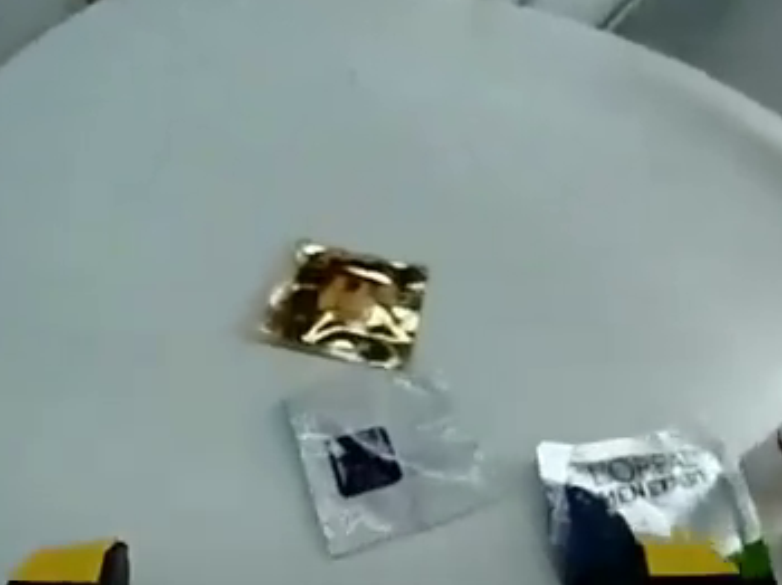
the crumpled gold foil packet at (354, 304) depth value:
20 cm
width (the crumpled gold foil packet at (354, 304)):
6 cm
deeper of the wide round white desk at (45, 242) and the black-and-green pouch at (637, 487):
the wide round white desk
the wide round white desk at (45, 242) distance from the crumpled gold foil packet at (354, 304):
17 cm
